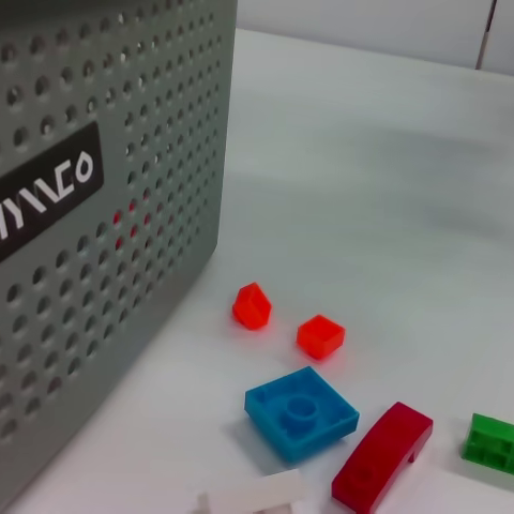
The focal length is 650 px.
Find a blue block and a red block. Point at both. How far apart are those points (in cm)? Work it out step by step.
Blue block: at (299, 412), depth ≈ 25.1 cm
Red block: at (394, 441), depth ≈ 23.4 cm
Gap in the image plane ≈ 3.4 cm
Depth gap = 25.1 - 23.4 = 1.7 cm
Straight-line distance = √(gap in the image plane² + depth gap²) = √(3.4² + 1.7²) = 3.8 cm
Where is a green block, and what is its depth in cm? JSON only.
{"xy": [498, 444], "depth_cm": 24.1}
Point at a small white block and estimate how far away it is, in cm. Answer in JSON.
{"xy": [270, 493], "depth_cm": 20.8}
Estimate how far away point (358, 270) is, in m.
0.359
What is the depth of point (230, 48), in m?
0.289
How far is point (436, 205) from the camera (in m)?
0.440
